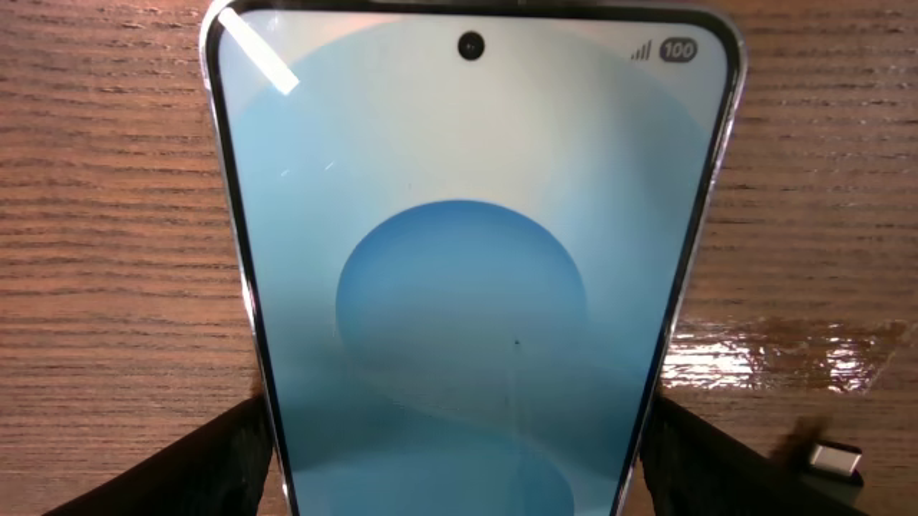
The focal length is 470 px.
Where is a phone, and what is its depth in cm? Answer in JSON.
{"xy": [474, 148], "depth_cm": 6.6}
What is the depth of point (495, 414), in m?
0.085
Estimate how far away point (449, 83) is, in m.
0.062
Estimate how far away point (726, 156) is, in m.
0.075
